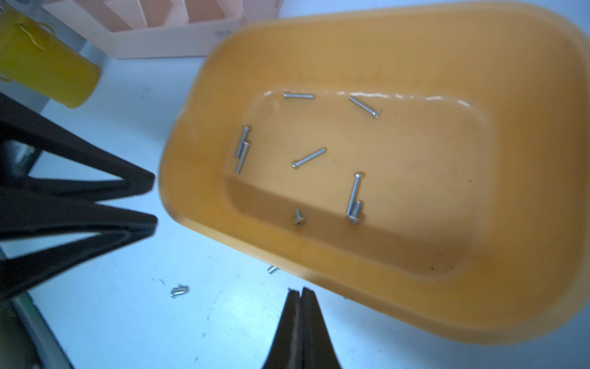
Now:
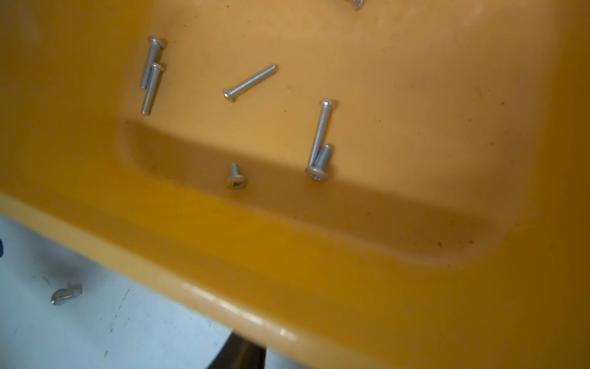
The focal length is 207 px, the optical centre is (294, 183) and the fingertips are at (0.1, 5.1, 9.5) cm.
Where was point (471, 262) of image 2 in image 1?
[452, 280]
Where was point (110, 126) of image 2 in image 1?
[216, 179]
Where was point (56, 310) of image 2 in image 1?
[170, 302]
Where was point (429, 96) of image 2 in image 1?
[423, 173]
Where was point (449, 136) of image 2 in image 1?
[436, 199]
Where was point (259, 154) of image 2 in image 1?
[314, 204]
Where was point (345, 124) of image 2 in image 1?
[370, 188]
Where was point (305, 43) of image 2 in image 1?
[344, 136]
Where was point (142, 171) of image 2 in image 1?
[234, 210]
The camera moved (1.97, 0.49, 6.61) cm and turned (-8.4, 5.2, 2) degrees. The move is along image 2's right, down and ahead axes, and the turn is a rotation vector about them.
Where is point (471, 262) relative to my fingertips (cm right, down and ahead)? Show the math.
Same point in image 1: (452, 280)
Lens distortion: small
With the camera's turn undone = (452, 280) rotated by (8.4, -5.2, -2) degrees = (420, 236)
Disparity in x = 420 − 471 = -51 px
Pixels from centre = 420 − 294 = 126 px
Depth = (focal length × move right − pixels from centre × move ahead) ÷ disparity = (207 × 1.97 − 126 × 6.61) ÷ (-51) = (407.79 − 832.86) ÷ (-51) = -425.07 ÷ (-51) = 8.3 cm
Right of the camera ≈ 7.1 cm
Down from the camera ≈ 3.0 cm
Offset = (right, down, depth) − fingertips = (7.1, 3.0, 8.3) − (0.1, 5.1, 9.5) = (7.0, -2.1, -1.2) cm
If I closed now, would that point be between the fingertips? no
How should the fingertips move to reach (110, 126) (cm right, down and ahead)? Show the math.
Same point in image 1: (216, 179)
Lens distortion: small
With the camera's turn undone = (216, 179) rotated by (8.4, -5.2, -2) degrees = (192, 151)
Disparity in x = 192 − 110 = 82 px
Pixels from centre = 192 − 294 = -102 px
Depth = (focal length × move right − pixels from centre × move ahead) ÷ disparity = (207 × 1.97 − (-102) × 6.61) ÷ 82 = (407.79 − (-674.22)) ÷ 82 = 1082.01 ÷ 82 = 13.2 cm
Right of the camera ≈ -11.8 cm
Down from the camera ≈ -3.4 cm
Offset = (right, down, depth) − fingertips = (-11.8, -3.4, 13.2) − (0.1, 5.1, 9.5) = (-11.9, -8.5, 3.7) cm
If I closed now, would that point be between the fingertips? no
